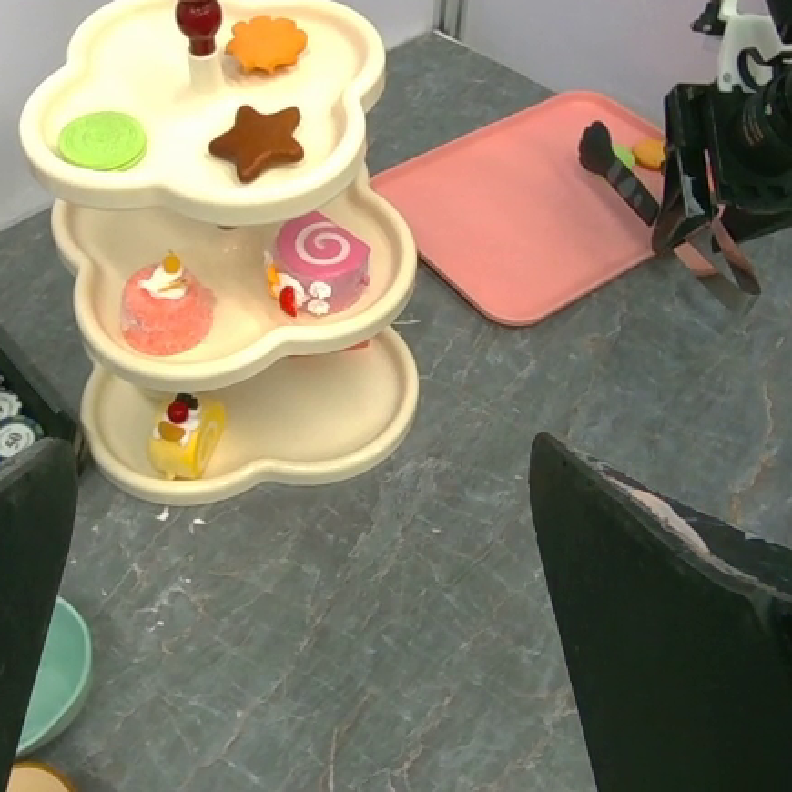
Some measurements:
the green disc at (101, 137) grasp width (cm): 4
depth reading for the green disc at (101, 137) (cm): 40
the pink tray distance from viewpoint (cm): 70
